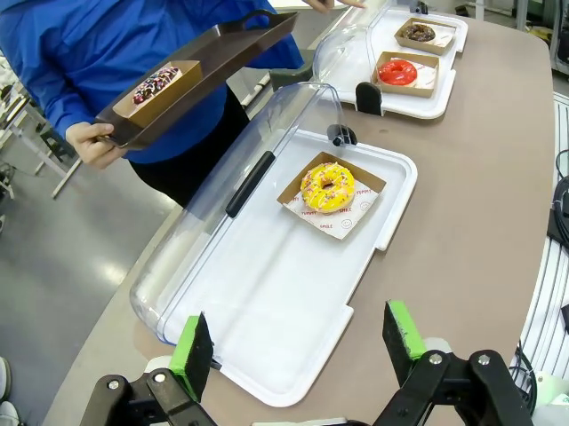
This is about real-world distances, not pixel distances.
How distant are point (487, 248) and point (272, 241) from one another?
0.358 metres

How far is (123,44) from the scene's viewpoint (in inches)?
19.50

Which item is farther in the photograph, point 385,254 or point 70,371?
point 70,371

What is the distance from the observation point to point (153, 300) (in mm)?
352

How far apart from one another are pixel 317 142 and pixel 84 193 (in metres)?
2.518

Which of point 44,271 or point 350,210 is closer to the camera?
point 350,210

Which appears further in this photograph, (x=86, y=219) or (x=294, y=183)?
(x=86, y=219)

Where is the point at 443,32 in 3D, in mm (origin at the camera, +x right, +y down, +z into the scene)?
(436, -507, 702)

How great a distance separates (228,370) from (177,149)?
523 millimetres

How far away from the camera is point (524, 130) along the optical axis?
19.95 inches

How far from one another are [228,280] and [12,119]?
2.728m

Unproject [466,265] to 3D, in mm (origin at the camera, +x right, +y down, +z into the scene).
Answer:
(279, 74, 434)

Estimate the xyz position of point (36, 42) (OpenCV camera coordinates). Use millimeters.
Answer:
(-452, -320, 394)

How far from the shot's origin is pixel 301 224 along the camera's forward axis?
547 millimetres

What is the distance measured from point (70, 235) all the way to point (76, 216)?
18.4cm

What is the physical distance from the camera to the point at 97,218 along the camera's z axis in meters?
2.163

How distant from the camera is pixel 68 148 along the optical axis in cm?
281.1

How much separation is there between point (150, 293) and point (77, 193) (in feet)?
8.693

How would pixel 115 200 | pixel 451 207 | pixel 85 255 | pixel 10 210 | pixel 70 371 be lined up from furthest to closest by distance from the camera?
1. pixel 10 210
2. pixel 115 200
3. pixel 85 255
4. pixel 70 371
5. pixel 451 207

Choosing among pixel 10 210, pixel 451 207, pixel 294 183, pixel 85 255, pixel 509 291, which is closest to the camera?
pixel 509 291

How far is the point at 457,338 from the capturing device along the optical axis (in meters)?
0.389

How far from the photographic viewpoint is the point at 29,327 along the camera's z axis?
6.064 ft

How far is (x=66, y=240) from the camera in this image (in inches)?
85.40
